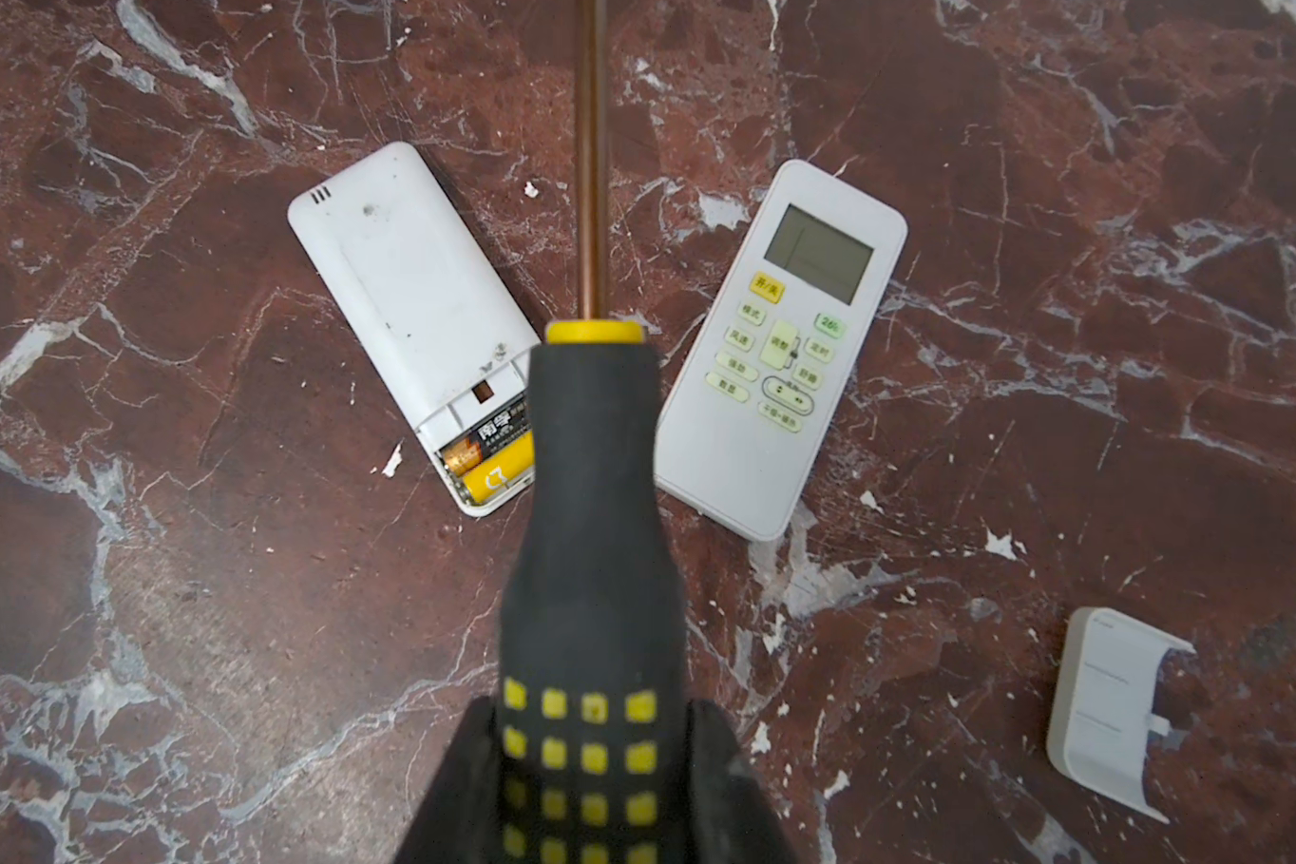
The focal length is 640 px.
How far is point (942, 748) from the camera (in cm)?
22.0
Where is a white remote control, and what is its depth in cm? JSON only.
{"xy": [751, 406], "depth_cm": 22.7}
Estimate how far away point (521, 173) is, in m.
0.263
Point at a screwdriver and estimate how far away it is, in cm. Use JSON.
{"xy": [592, 853], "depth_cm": 6.5}
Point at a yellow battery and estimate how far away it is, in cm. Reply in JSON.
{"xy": [509, 461], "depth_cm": 22.3}
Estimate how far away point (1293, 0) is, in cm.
30.2
